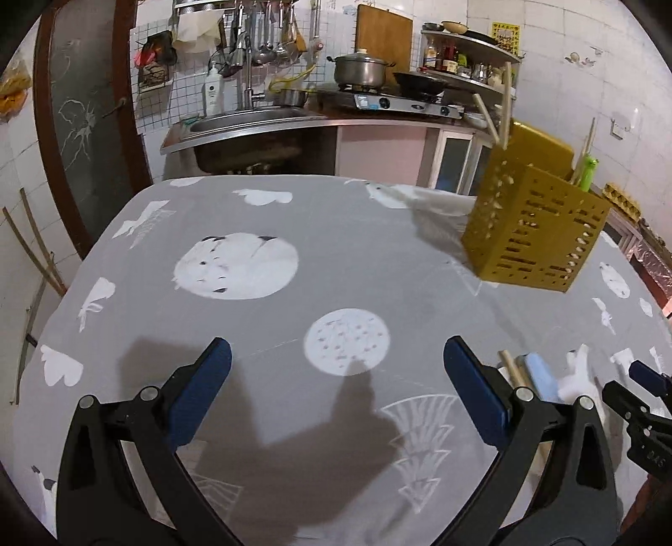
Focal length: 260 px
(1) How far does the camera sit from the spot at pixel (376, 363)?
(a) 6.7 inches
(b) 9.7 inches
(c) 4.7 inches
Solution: (a) 6.7 inches
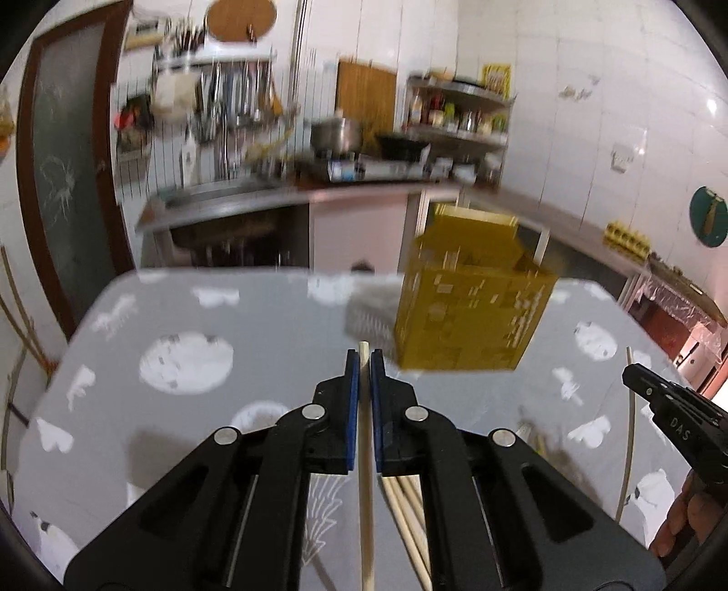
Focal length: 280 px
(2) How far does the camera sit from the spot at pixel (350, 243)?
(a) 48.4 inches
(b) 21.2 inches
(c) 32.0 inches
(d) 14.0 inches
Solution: (a) 48.4 inches
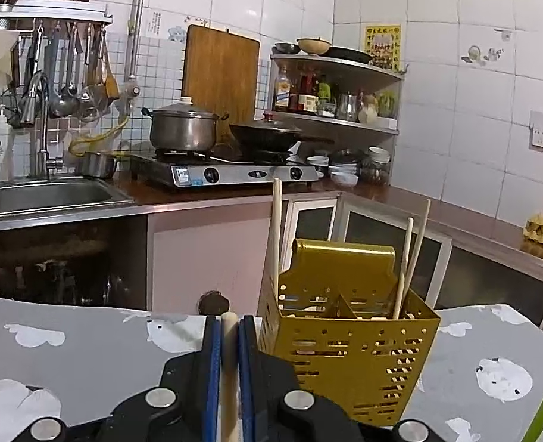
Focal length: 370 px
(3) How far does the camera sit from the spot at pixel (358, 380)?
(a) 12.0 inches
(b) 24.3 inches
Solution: (a) 12.0 inches
